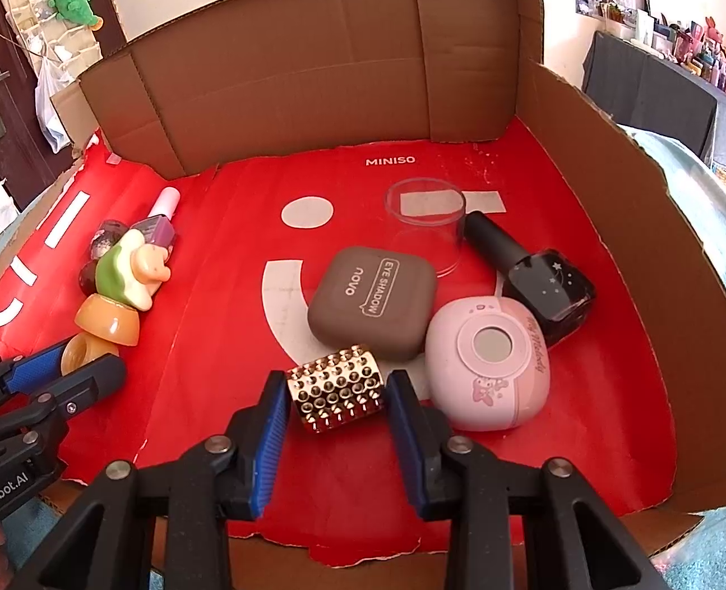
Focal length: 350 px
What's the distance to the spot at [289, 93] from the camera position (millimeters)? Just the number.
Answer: 213
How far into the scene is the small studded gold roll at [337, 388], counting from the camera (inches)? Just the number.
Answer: 4.3
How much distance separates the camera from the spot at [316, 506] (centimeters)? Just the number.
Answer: 10.4
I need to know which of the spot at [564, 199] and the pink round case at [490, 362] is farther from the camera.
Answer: spot at [564, 199]
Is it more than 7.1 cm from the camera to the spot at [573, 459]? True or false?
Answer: true
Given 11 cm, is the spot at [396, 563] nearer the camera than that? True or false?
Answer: true
